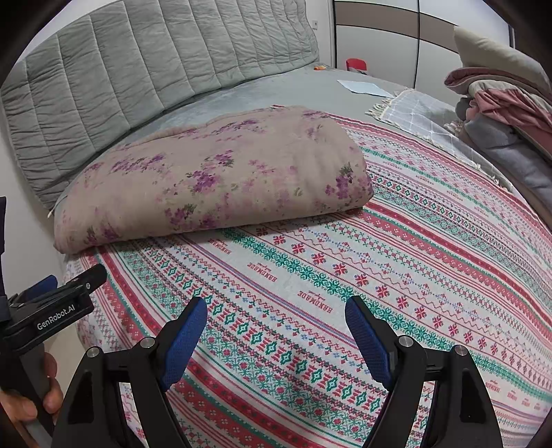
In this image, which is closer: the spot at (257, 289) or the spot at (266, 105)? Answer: spot at (257, 289)
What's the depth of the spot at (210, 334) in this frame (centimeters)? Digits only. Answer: 20.7
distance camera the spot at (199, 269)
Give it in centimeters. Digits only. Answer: 25.6
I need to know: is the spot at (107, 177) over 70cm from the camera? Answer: No.
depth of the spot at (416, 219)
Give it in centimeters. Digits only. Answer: 27.3
